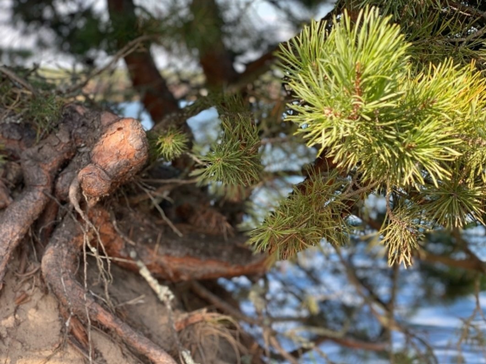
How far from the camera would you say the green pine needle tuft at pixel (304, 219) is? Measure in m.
Roughly 1.25 meters.
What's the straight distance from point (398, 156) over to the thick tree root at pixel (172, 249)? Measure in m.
Somewhere around 0.67 meters.
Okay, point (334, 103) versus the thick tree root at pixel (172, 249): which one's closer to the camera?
That's point (334, 103).
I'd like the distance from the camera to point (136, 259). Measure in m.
1.60 meters or so.
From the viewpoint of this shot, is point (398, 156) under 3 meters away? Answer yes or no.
Yes.
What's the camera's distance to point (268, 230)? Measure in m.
About 1.23 meters from the camera.
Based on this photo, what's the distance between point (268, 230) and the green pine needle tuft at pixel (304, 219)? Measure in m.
Looks like 0.05 meters.
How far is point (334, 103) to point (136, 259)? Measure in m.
It's about 0.67 meters.
